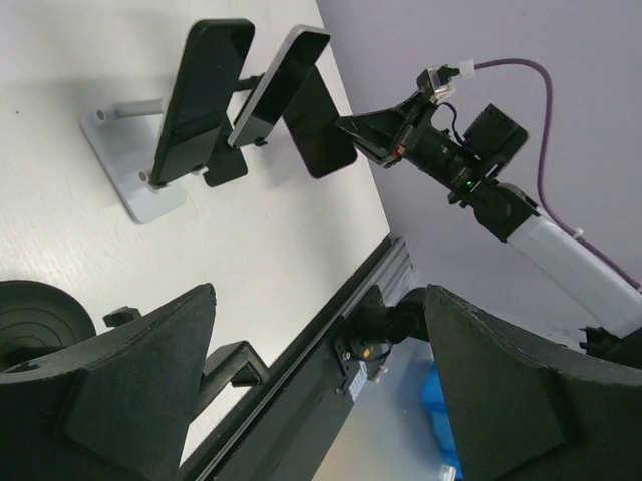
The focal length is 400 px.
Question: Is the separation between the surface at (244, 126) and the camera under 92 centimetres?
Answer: Yes.

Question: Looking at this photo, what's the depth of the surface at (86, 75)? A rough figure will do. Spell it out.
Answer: Thirty-six centimetres.

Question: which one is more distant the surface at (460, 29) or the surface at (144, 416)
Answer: The surface at (460, 29).

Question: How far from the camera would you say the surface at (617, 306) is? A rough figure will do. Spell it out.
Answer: Forty-seven centimetres.

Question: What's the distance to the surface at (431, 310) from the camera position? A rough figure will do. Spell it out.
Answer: Fourteen centimetres.

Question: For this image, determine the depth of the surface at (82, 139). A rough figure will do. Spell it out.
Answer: Thirty-five centimetres.

